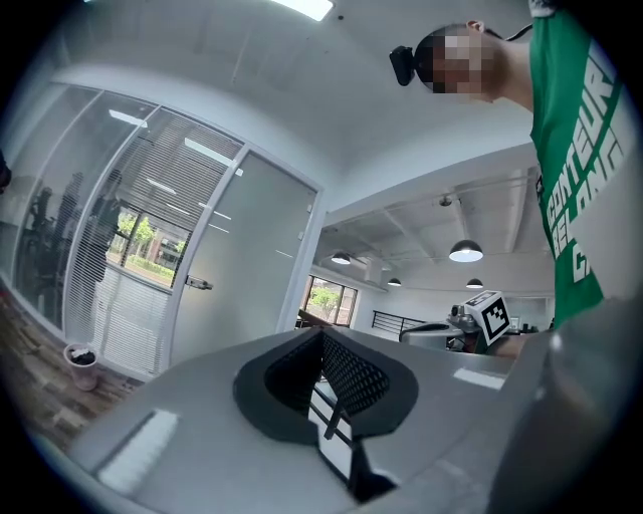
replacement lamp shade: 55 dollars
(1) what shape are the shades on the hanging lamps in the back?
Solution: rounded, like domes
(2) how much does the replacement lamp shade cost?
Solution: it costs 55 dollars.
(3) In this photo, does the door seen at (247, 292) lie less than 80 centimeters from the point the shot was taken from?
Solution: No.
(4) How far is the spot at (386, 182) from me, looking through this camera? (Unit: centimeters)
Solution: 117.2
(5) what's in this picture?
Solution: a fisheye view of a bright indoor space with a grey surface up close, a person in a green and white shirt on the right, and glass partitions on the left.
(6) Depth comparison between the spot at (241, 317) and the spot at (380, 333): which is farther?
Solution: spot at (380, 333)
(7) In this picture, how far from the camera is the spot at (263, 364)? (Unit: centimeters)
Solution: 6.5
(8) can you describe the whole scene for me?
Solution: it's a wide, distorted view of an office-like room with white walls, glass panels with blinds, and lamps hanging from the ceiling. a person with a blurred-out face and a device strapped to their head leans in from the right. a grey surface with a black textured piece on it fills the foreground.
